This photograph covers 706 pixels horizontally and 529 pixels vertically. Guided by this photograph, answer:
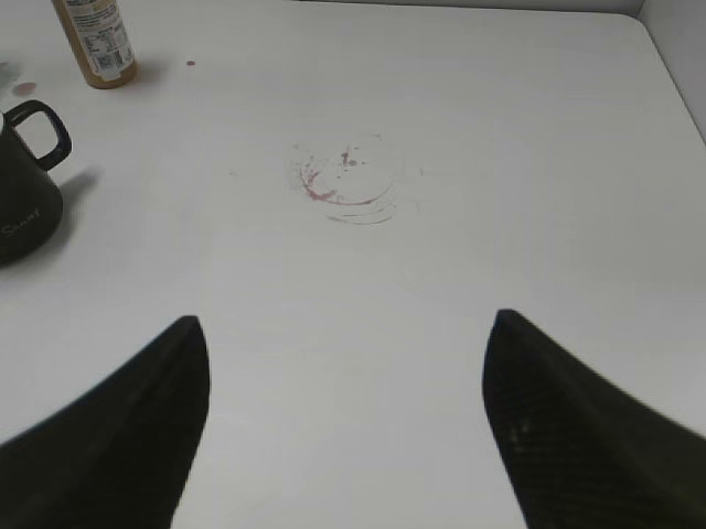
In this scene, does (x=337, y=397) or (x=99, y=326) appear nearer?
(x=337, y=397)

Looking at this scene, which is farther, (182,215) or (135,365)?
(182,215)

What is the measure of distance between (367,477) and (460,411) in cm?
6.8

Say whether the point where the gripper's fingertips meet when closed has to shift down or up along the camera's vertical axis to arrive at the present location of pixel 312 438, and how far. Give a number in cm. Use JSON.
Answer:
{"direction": "down", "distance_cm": 8.8}

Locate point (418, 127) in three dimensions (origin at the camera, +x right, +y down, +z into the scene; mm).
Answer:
(58, -107, 496)

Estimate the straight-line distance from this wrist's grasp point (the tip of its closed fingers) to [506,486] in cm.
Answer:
22.8

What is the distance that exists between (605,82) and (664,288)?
0.247 m

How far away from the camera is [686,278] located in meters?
0.392

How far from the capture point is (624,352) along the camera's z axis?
0.354m

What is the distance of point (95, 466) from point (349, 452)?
263mm

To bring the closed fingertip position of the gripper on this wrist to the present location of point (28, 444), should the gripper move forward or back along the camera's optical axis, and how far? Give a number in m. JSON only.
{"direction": "back", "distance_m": 0.049}

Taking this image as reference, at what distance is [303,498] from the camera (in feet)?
0.979

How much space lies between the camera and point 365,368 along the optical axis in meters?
0.346

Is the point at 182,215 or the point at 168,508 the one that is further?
the point at 182,215

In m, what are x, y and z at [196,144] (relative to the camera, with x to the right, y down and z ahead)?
(-0.139, -0.088, 0.478)

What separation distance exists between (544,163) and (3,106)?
49.5 cm

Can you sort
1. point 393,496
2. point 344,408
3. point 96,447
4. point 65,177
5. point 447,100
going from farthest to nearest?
point 447,100 > point 65,177 > point 344,408 > point 393,496 > point 96,447

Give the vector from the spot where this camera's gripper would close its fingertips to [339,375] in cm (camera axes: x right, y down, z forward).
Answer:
(-0.9, 5.8, 22.2)

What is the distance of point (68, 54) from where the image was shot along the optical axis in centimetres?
56.2

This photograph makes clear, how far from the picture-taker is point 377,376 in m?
0.342

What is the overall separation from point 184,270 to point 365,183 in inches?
6.29

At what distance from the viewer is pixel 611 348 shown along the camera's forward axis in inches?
14.02

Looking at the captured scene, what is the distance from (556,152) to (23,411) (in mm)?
441

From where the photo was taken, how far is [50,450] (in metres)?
0.071

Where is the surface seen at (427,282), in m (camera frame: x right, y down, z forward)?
(0.052, 0.028, 0.388)

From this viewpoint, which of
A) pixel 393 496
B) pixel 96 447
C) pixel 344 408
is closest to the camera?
pixel 96 447

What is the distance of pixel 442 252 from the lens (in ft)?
1.328
